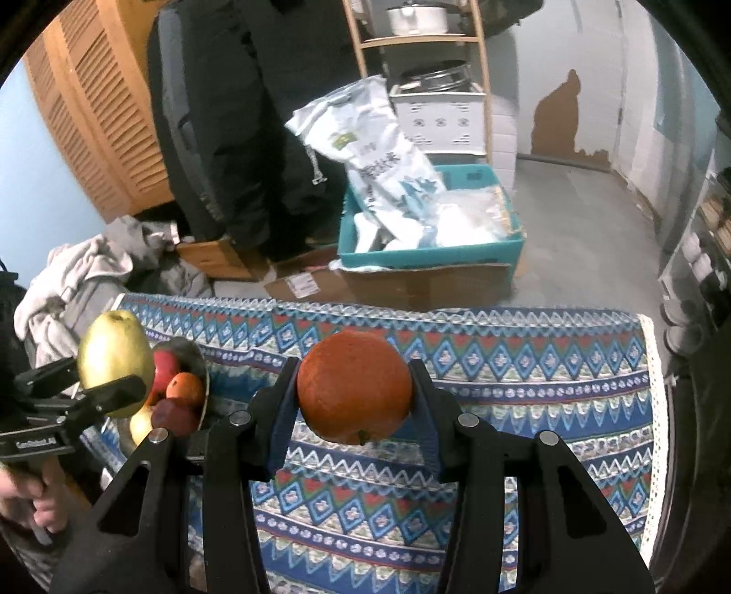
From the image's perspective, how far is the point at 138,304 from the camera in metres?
0.538

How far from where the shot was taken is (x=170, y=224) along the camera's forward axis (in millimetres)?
957

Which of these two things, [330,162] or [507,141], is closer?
[330,162]

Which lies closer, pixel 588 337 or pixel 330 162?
pixel 588 337

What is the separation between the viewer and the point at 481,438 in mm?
66

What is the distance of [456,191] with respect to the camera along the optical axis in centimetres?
45.6

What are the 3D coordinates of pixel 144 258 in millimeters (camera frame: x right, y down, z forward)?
(-732, -130, 782)

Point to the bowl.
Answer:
(203,365)

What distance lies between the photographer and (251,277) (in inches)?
39.26

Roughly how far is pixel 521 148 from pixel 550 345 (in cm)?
142.5

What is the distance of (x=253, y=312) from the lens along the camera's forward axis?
0.442 m

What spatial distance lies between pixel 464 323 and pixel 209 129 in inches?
22.47

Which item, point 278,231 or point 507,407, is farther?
point 278,231

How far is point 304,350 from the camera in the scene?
1.238ft

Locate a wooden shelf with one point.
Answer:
(421, 39)

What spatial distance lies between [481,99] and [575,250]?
68.9 cm

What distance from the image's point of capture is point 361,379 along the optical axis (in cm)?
9.2

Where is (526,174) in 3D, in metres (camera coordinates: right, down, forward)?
(0.874, -0.613, 1.134)

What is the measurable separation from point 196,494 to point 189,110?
691 millimetres
